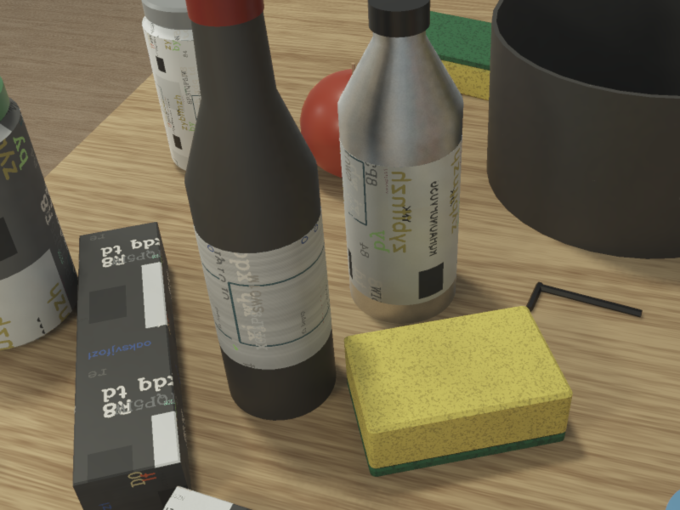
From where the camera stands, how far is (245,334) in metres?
0.398

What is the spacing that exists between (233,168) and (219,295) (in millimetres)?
73

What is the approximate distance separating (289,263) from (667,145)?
235 mm

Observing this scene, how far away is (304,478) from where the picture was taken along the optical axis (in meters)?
0.407

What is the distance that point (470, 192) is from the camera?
1.916ft

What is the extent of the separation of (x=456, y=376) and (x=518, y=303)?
10.7cm

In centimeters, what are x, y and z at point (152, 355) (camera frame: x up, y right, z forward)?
(-5.2, -9.7, 42.9)

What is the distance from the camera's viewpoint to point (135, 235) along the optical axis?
50.9 cm

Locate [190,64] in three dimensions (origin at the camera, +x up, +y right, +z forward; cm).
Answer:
(12.8, -10.0, 55.3)

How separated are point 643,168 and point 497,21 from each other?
147mm

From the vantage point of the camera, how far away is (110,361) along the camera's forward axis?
0.427 meters

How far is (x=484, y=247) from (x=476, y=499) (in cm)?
19.0

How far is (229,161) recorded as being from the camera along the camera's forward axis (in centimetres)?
34.2

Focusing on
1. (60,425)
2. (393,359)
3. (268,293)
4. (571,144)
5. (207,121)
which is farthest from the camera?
(571,144)

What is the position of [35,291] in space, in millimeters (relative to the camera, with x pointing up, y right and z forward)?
(-21, -174, 471)

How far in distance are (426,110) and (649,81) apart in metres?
0.316

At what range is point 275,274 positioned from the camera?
37.3 centimetres

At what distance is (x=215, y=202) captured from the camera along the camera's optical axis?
35.0cm

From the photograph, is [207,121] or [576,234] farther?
[576,234]

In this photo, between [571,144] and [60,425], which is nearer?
[60,425]

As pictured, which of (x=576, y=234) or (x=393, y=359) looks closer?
(x=393, y=359)

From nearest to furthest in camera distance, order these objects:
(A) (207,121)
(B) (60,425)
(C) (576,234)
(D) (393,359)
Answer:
(A) (207,121)
(D) (393,359)
(B) (60,425)
(C) (576,234)

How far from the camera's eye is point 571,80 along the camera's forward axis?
46.6cm
